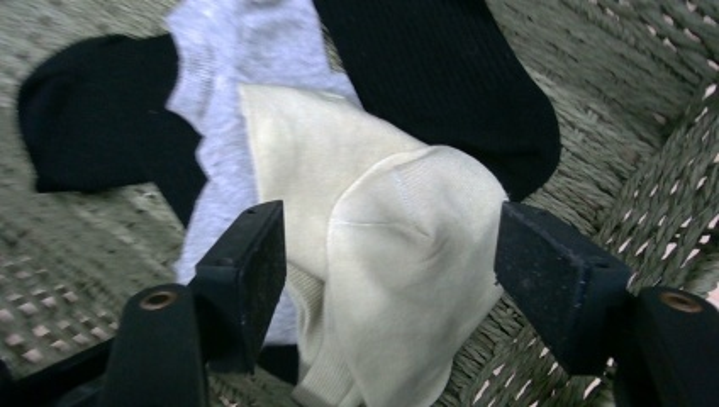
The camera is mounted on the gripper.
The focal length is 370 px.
Input: Locate the pale grey sock with one point. Write "unknown" for anything that's not in the picture.
Output: 246,51
Input: At which pixel can you see a cream sock, and how far away, in metres? Write "unknown" for anything that's not in the picture.
Output: 399,255, 0.13 m
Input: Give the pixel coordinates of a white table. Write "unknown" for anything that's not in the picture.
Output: unknown
